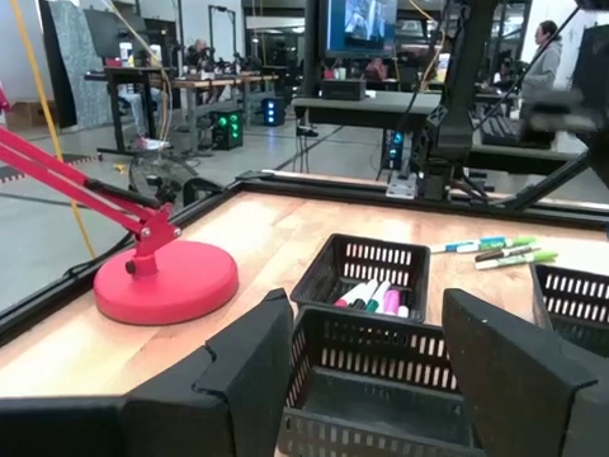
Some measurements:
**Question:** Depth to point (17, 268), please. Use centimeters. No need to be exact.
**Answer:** 221 centimeters

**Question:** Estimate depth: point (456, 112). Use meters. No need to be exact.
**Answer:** 0.66 meters

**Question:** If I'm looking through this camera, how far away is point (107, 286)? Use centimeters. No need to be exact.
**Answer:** 42 centimeters

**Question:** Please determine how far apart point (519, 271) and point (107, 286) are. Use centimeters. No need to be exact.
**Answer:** 49 centimeters

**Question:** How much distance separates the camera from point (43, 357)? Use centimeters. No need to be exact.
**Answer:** 36 centimeters

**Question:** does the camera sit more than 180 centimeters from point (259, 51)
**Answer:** Yes

